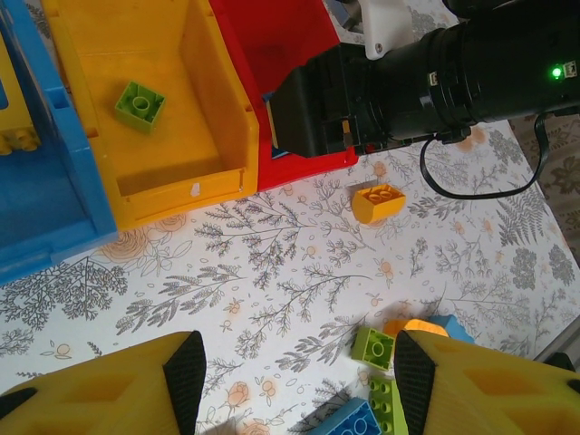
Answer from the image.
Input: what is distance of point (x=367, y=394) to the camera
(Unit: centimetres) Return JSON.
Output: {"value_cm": 34.1}
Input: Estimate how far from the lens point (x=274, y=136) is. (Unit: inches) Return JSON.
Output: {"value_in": 10.3}
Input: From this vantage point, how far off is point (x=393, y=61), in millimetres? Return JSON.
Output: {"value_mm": 207}
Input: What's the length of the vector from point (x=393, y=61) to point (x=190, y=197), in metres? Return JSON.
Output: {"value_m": 0.177}
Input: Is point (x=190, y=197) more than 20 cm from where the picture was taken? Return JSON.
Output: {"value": true}
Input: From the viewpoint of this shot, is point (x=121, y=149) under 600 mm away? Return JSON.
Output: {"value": true}
